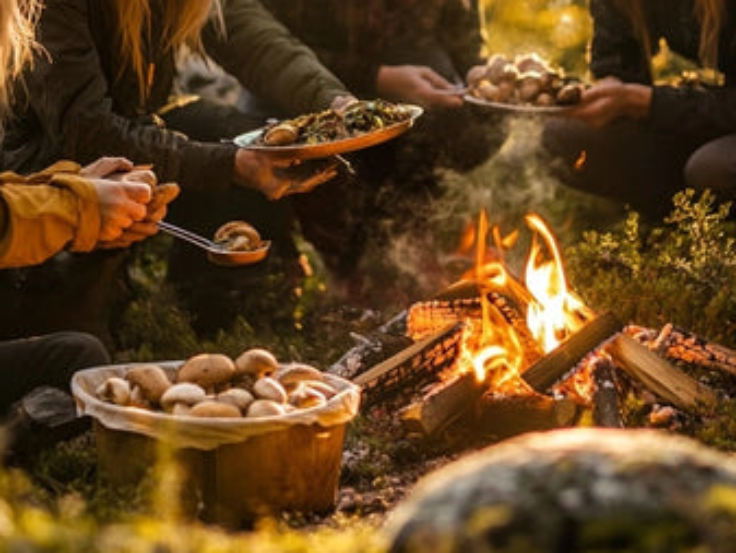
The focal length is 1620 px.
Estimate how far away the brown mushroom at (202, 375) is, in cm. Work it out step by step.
Endpoints: (176, 373), (235, 372)
True size ~ 16.4 cm
Size in pixels = sqrt((235 - 176)**2 + (373 - 372)**2) = 59 px
Distance = focal length * true size / size in pixels = 1620 * 16.4 / 59 = 450.3 cm
